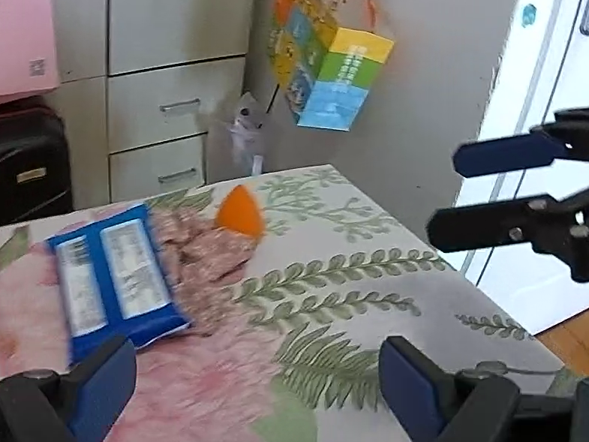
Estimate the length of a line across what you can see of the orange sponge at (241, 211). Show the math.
Actual size ≈ 3.7 cm
Edge pixels: (221, 203), (264, 220)
Apparent size = sqrt((264 - 221)^2 + (220 - 203)^2) = 46 px
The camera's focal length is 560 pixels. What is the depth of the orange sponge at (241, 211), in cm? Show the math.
Depth = focal length * actual size / apparent size = 560 * 3.7 / 46 = 45.0 cm
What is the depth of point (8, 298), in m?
0.381
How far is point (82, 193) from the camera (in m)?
1.224
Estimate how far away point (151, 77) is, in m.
1.169
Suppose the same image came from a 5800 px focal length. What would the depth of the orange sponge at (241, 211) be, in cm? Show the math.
Depth = focal length * actual size / apparent size = 5800 * 3.7 / 46 = 466.5 cm
